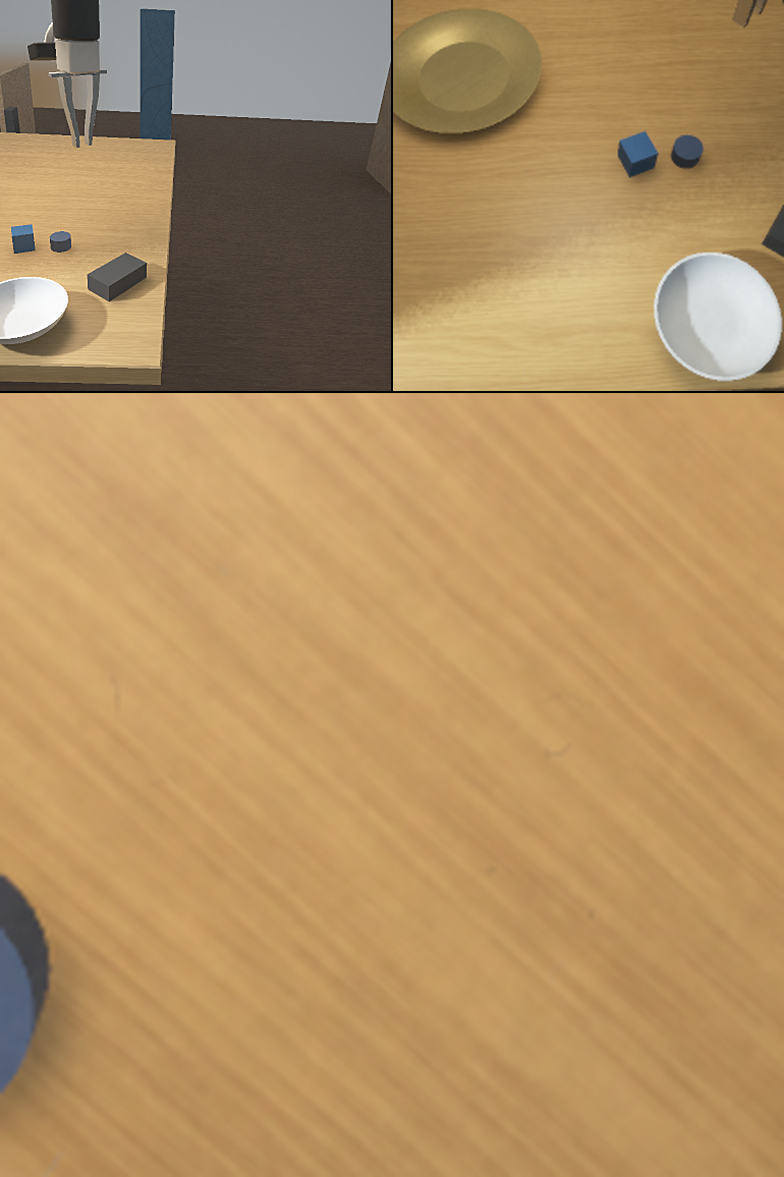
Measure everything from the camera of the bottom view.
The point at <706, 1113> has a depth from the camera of 31 centimetres.
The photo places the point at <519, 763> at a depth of 30 centimetres.
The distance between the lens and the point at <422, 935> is 30 centimetres.
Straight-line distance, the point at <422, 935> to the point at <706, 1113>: 5 centimetres.
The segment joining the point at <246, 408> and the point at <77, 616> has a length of 4 centimetres.
